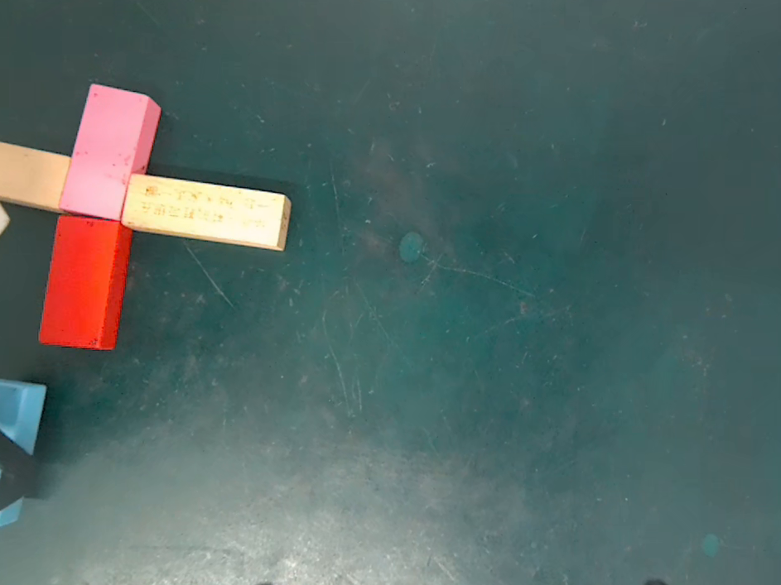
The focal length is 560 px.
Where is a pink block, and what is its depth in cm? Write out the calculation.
Position in the image: (121, 118)
Opposite edges: (94, 217), (127, 91)
Size in pixels = √((127 - 94)² + (217 - 91)²) = 130 px
Real size ≈ 6.3 cm
Distance = focal length · real size / size in pixels = 560 · 6.3 / 130 = 27.1 cm
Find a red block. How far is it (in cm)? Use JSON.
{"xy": [88, 270], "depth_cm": 27.3}
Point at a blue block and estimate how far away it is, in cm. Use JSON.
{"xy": [11, 401], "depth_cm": 25.9}
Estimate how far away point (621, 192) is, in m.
0.311
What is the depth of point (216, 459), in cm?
28.0
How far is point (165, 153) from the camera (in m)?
0.296
